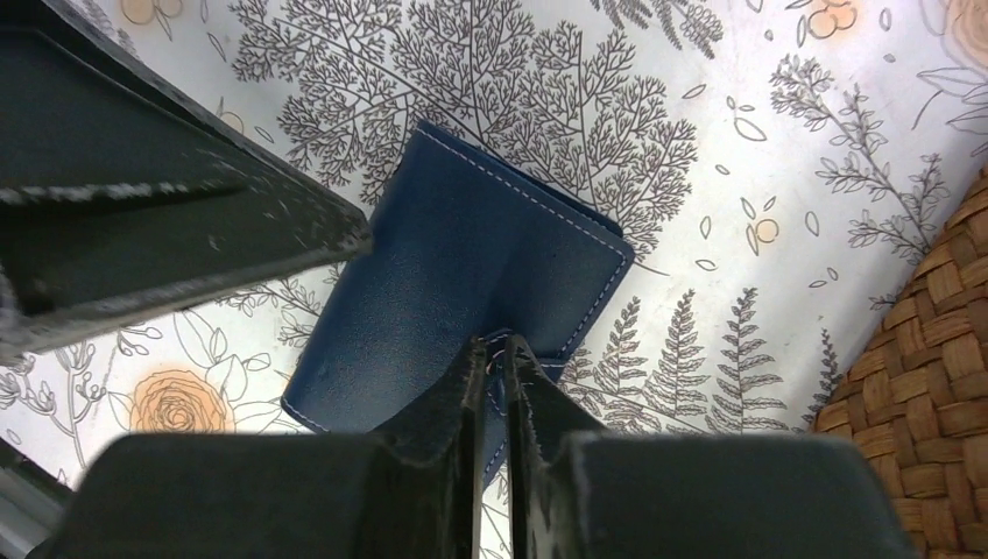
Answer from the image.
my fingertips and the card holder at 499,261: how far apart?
2.5 centimeters

